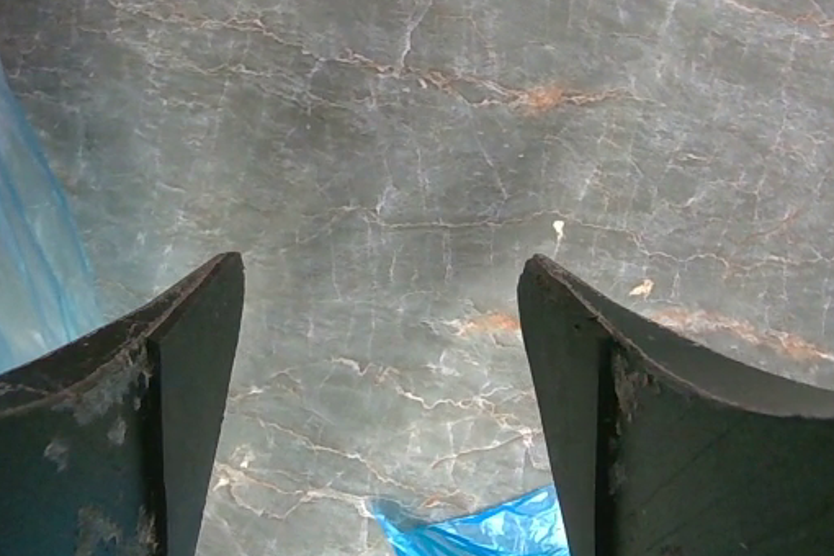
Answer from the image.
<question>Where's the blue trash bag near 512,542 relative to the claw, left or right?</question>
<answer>It's right for the blue trash bag near 512,542.</answer>
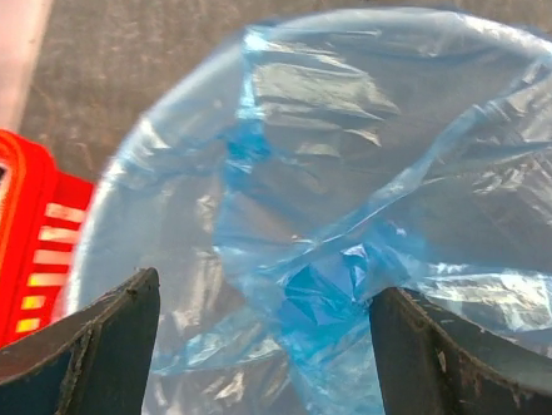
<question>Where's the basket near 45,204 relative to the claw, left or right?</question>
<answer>It's left for the basket near 45,204.</answer>
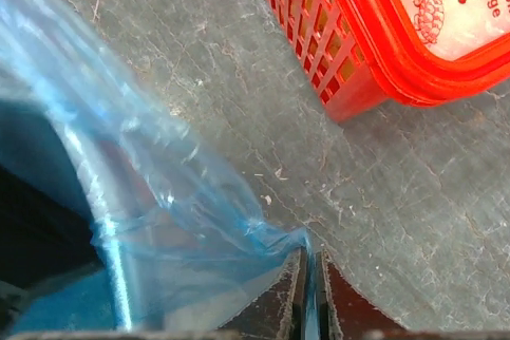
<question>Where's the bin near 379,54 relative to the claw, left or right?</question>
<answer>It's right for the bin near 379,54.</answer>
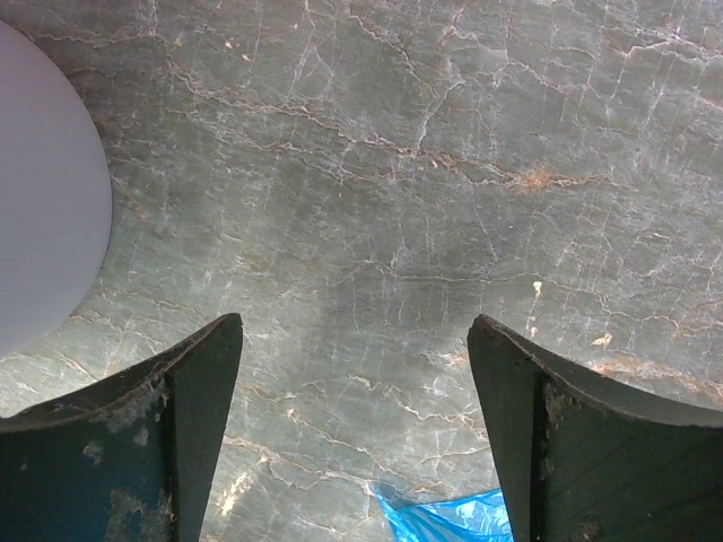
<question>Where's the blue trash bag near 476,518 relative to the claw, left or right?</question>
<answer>It's right for the blue trash bag near 476,518.</answer>
